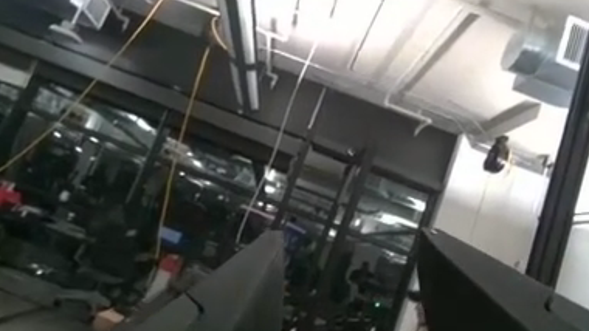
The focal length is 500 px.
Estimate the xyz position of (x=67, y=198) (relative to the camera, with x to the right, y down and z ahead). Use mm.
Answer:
(-2147, 316, 4817)

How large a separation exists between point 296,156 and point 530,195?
85.93 inches

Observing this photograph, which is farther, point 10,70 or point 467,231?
point 10,70

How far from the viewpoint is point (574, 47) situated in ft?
9.725

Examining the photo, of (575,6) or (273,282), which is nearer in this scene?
(273,282)

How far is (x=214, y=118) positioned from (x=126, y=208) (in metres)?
1.198

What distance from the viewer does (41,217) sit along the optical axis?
4.762 meters

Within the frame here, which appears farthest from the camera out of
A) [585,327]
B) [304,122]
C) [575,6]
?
[304,122]

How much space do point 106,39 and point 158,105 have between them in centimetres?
88.1

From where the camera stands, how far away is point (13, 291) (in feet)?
14.997

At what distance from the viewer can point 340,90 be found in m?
4.938

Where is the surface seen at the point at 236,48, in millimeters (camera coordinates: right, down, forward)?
(-363, -736, 3165)

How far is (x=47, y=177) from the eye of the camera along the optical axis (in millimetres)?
4854

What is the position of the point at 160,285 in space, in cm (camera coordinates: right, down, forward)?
(-66.2, 59.5, 251.1)

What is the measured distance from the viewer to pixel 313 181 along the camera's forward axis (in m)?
4.805

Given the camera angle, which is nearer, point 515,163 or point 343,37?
point 343,37

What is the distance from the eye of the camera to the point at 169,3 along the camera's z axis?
475.4 cm

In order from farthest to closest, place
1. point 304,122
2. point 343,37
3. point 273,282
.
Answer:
point 304,122 → point 343,37 → point 273,282

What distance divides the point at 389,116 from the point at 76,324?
343.4 cm

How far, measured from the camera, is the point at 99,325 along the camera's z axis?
1.954 meters

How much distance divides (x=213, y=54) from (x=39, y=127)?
1.819m

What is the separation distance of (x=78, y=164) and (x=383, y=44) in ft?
10.110

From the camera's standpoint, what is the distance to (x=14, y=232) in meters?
4.776
